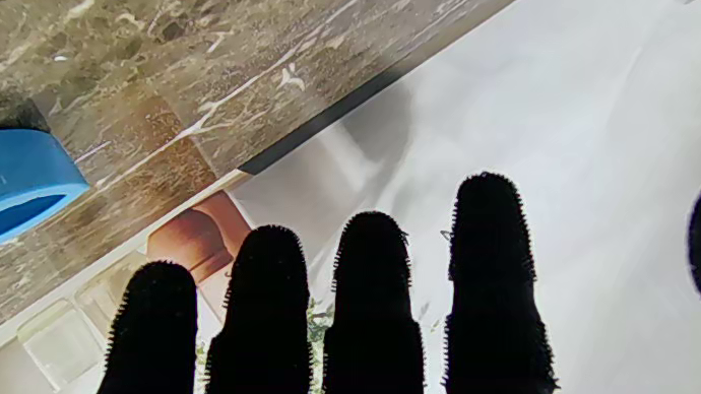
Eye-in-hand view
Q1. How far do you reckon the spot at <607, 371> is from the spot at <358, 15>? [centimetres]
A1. Roughly 48.9 cm.

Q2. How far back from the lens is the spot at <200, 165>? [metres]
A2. It's about 0.419 m away.

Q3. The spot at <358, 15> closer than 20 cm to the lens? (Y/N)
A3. N

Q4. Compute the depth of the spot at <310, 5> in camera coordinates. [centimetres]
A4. Somewhere near 27.9 cm.

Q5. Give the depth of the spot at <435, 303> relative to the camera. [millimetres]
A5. The depth is 615 mm.

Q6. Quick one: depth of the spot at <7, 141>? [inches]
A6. Roughly 8.1 in.

